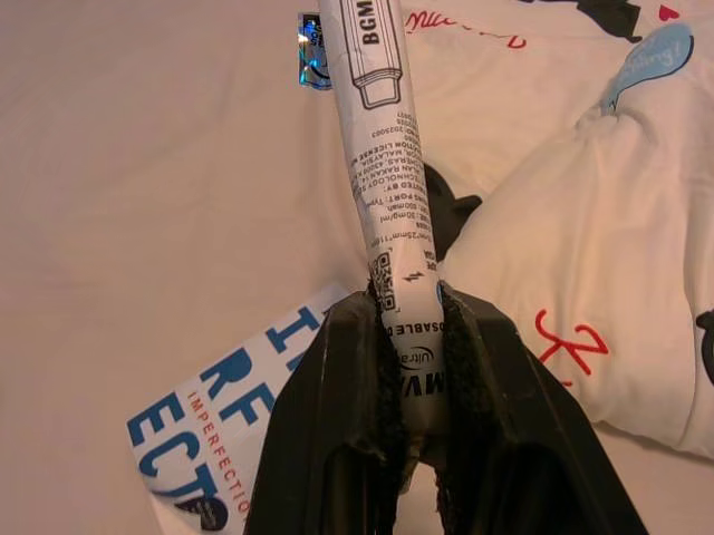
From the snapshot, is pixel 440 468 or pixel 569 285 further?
pixel 569 285

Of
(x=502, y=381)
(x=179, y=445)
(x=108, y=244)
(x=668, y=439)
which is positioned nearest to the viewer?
(x=502, y=381)

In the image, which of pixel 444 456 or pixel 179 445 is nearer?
pixel 444 456

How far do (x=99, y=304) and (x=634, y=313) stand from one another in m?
0.403

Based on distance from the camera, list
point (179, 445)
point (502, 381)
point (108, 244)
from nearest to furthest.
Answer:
point (502, 381), point (179, 445), point (108, 244)

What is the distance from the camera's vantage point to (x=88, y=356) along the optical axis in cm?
36.2

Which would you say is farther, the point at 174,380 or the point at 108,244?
the point at 108,244

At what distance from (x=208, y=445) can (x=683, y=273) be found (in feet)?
1.045

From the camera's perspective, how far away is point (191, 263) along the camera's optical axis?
0.404 meters

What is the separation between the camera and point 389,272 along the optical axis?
8.7cm

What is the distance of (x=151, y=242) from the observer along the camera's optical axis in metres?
0.420

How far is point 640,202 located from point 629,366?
106 millimetres

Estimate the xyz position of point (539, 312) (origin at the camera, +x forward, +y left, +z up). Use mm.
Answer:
(264, -107, -29)

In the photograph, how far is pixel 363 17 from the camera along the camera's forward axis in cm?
10.4

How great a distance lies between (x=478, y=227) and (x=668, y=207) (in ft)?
0.378

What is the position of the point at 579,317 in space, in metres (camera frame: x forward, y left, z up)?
(0.258, -0.128, -0.031)

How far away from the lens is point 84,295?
394 mm

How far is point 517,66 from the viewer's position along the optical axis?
1.414 feet

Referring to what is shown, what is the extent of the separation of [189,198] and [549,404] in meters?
0.439

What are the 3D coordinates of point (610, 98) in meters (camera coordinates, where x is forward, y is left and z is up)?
(0.346, -0.197, 0.128)

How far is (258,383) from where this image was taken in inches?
13.09

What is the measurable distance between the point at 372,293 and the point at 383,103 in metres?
0.043

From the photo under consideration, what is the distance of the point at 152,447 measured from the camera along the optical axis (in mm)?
313
